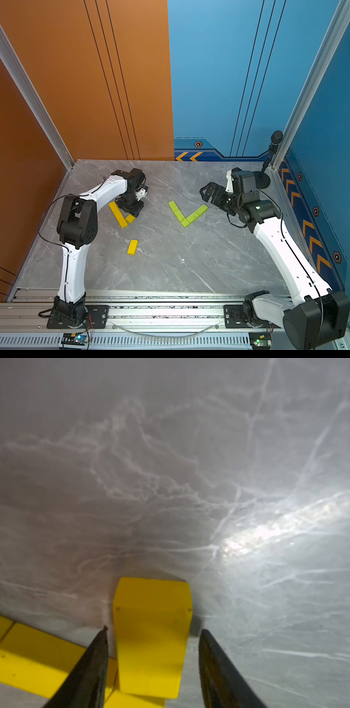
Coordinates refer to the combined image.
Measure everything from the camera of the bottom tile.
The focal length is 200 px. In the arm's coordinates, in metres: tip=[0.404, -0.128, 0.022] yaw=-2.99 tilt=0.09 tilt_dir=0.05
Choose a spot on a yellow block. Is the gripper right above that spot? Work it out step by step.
Yellow block: at (152, 639)
Spot straight below the gripper: (155, 640)
Gap right in the picture: about 0.000 m
Gap up in the picture: about 0.012 m
Picture right, in the arm's axes = (cos(yaw), sin(yaw)) = (cos(-2.99), sin(-2.99)) = (-0.989, -0.151)
Picture up, in the arm's axes = (-sin(yaw), cos(yaw)) = (0.151, -0.989)
Move = gap right * picture right + gap up * picture up = 0.000 * (-0.989, -0.151) + 0.012 * (0.151, -0.989) = (0.002, -0.012) m
Goal = tip + move = (0.404, -0.128) + (0.002, -0.012) = (0.406, -0.140) m
Distance to move = sqrt(0.002^2 + (-0.012)^2) = 0.012 m
Lined up (within 0.02 m)? 0.012 < 0.02, so yes
